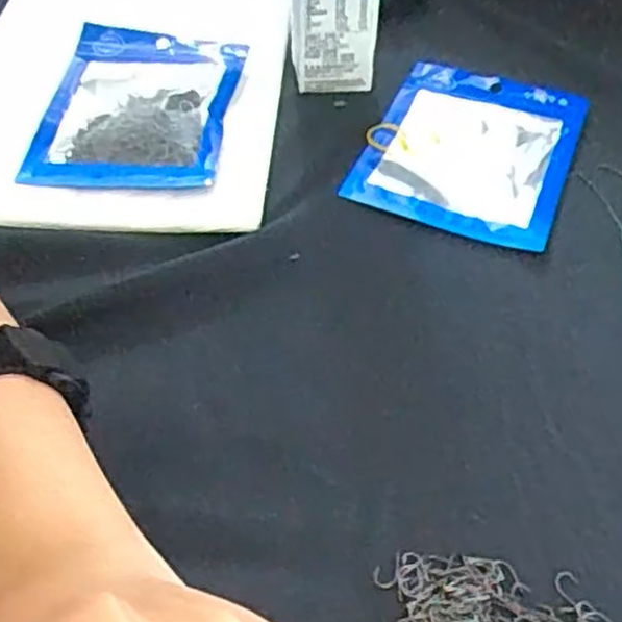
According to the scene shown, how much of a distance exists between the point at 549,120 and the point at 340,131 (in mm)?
109

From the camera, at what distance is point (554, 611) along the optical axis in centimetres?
25.7

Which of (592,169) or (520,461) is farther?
(592,169)

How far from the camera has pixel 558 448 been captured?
0.297 metres

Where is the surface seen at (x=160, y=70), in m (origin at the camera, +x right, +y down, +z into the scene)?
(-0.083, -0.133, 0.442)

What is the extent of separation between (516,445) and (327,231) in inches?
5.12

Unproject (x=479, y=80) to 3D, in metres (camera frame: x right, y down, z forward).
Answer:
(0.093, -0.128, 0.449)

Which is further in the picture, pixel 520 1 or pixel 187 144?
pixel 520 1

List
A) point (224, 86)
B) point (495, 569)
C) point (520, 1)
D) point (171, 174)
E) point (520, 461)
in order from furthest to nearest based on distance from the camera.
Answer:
point (520, 1) > point (224, 86) > point (171, 174) > point (520, 461) > point (495, 569)

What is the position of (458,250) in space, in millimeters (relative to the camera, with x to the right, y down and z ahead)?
(66, -27, 363)

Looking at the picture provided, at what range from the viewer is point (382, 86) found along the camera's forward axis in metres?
0.461

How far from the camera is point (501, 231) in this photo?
37.2 centimetres

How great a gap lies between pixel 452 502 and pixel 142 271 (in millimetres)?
164

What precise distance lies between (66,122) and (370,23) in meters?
0.168

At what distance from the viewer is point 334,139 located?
417 millimetres

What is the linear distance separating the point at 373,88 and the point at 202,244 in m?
0.157

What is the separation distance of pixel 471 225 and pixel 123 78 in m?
0.209

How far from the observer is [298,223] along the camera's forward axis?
370 mm

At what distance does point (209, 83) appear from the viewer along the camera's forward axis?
0.434m

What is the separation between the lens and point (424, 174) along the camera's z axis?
402mm

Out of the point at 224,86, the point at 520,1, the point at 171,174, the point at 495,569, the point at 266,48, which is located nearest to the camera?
the point at 495,569

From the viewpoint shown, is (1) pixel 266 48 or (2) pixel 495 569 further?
(1) pixel 266 48

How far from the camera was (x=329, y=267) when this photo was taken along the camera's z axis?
1.167 ft
